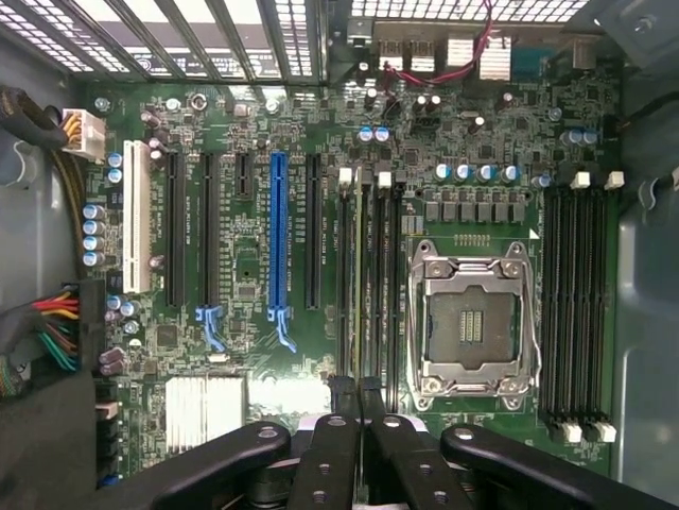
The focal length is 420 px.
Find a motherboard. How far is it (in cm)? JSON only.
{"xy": [291, 239], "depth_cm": 25.1}
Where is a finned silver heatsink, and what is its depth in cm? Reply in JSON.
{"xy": [204, 406], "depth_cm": 24.3}
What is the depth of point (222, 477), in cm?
8.5
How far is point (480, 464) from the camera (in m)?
0.092
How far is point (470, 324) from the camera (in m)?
0.252
